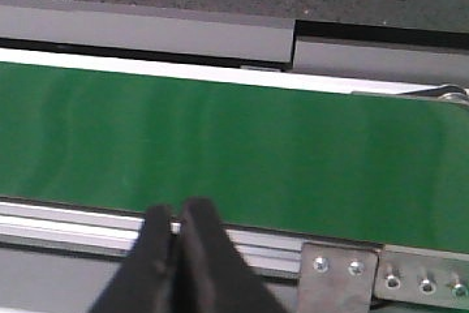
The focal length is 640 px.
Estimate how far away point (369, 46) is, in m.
0.599
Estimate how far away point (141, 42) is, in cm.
63.4
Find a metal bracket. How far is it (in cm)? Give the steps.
Location: (340, 287)
Endpoints: (298, 297), (368, 308)
Size in pixels = sqrt((368 - 298)^2 + (308 - 297)^2) = 71 px
Actual size: about 3.2 cm
Distance from the camera = focal length * actual size / size in pixels = 640 * 3.2 / 71 = 28.8 cm
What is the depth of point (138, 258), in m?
0.091
